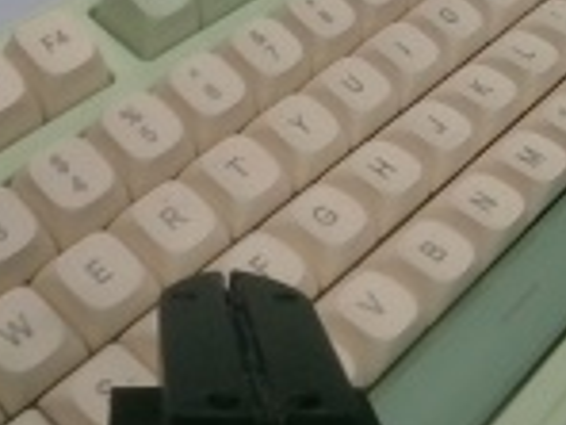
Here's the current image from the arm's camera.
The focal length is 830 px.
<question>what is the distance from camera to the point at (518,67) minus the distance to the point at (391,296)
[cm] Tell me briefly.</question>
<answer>5.0cm behind.</answer>
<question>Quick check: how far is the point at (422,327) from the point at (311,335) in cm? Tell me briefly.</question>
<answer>About 7.6cm.</answer>
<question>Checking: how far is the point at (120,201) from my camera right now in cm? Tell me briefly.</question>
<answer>Somewhere near 15.8cm.</answer>
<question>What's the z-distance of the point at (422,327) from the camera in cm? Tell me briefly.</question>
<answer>About 15.9cm from the camera.</answer>
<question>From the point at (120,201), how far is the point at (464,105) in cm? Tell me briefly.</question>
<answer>The distance is about 8.4cm.</answer>
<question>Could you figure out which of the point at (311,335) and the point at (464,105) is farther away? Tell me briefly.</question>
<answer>The point at (464,105) is deeper.</answer>
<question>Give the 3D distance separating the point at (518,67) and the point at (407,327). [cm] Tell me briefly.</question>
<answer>My estimate is 8.2cm.</answer>
